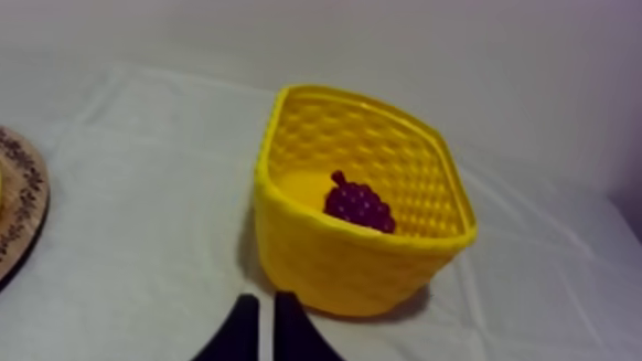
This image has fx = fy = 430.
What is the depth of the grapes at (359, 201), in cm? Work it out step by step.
True size: about 6.0 cm
Endpoints: (330, 191), (389, 212)
Size in the image = sqrt((389 - 330)^2 + (212 - 191)^2) = 63 px
Distance from the camera = focal length * true size / size in the image = 430 * 6.0 / 63 = 41.0 cm
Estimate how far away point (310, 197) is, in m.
0.455
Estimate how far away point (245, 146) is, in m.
0.503
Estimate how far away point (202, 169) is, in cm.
45.1
